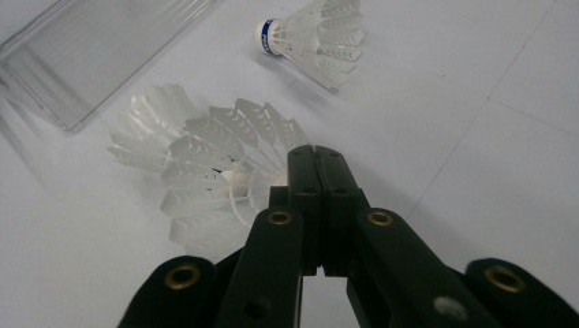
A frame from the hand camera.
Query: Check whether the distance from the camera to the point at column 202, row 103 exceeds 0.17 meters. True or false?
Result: true
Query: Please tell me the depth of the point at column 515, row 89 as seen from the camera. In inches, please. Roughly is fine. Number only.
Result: 8
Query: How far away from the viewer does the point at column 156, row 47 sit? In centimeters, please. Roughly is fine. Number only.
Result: 27
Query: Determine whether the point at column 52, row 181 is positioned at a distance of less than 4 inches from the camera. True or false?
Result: false
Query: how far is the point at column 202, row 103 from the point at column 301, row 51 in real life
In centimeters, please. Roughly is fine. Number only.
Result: 9
